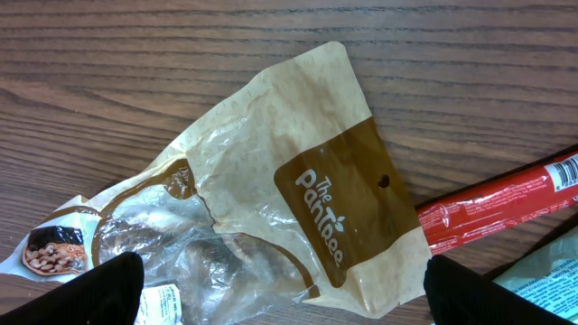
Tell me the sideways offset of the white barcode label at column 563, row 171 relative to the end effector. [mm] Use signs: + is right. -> +140
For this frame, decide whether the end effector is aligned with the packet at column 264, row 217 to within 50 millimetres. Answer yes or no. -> yes
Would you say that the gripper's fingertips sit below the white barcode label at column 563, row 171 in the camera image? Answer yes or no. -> yes
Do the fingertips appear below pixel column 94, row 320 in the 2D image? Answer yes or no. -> no
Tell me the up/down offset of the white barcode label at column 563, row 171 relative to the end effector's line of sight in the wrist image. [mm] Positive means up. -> +5
